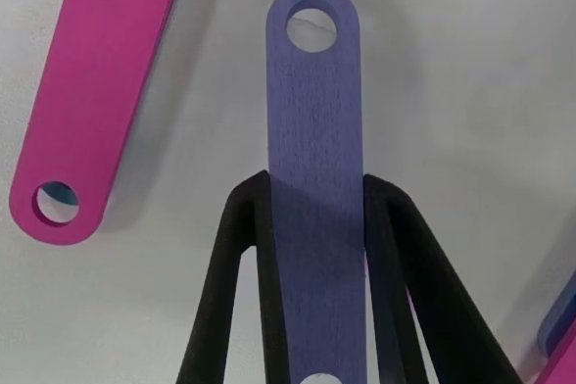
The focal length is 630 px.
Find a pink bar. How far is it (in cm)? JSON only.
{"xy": [103, 50], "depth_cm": 12.9}
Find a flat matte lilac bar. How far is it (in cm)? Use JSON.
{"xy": [313, 129], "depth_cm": 12.0}
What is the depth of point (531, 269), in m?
0.157
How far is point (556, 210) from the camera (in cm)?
15.4
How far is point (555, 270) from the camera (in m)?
0.158
